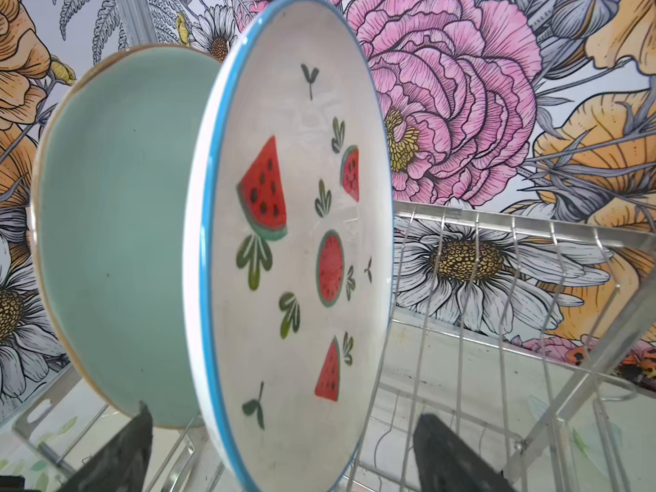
distance camera to the pale green plate at (121, 235) ... 0.12m
measured depth of the white plate at (294, 254) ... 0.13m
the pale green plate at (121, 235) / the white plate at (294, 254) distance ... 0.08m
the spot at (434, 78) depth (from camera) ... 0.44m
the spot at (114, 210) depth (from camera) ... 0.12m
distance from camera to the spot at (149, 76) ... 0.13m
farther item, the spot at (358, 185) vs the spot at (628, 445) ... The spot at (628, 445)
farther from lens, the spot at (151, 328) or the spot at (341, 268) ... The spot at (341, 268)
